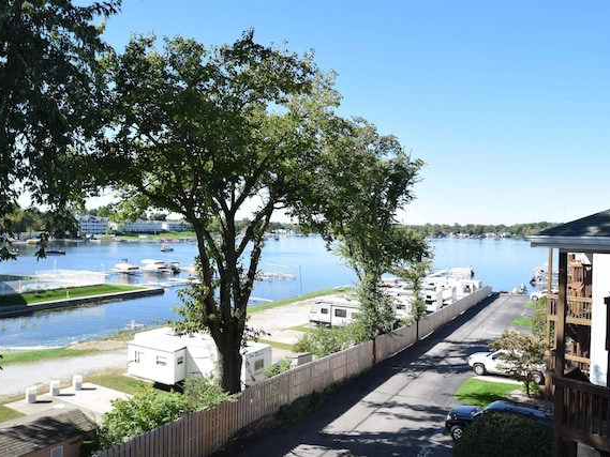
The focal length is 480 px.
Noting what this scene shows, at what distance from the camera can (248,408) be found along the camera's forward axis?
1520cm

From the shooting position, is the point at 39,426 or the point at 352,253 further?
the point at 352,253

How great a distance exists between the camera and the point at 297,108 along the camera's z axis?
49.9ft

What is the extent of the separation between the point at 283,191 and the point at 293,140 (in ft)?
6.58

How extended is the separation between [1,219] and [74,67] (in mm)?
2998

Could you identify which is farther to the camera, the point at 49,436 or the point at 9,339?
the point at 9,339

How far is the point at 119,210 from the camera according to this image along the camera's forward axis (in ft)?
50.3

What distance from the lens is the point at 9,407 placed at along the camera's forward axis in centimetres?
1840

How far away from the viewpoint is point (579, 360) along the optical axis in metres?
17.4

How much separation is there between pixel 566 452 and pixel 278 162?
9850 mm

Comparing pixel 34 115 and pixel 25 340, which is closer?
pixel 34 115

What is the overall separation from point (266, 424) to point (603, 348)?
35.5 feet

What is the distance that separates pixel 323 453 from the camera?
43.7 feet

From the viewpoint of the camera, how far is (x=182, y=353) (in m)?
19.8

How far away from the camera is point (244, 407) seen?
15045 millimetres

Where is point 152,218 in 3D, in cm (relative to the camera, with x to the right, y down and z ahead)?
(-489, -31, 1545)

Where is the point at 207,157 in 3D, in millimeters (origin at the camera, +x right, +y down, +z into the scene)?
(-2659, -1933, 13091)

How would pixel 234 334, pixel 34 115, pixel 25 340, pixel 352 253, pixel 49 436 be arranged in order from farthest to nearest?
pixel 25 340 > pixel 352 253 > pixel 234 334 > pixel 49 436 > pixel 34 115

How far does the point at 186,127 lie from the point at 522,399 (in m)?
15.8

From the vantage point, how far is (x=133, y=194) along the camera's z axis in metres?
14.5

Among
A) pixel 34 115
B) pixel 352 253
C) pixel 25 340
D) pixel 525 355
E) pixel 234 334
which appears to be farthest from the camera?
pixel 25 340

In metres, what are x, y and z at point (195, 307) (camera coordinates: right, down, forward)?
(-3.28, 2.38, 14.41)

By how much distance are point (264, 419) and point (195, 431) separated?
11.1 ft
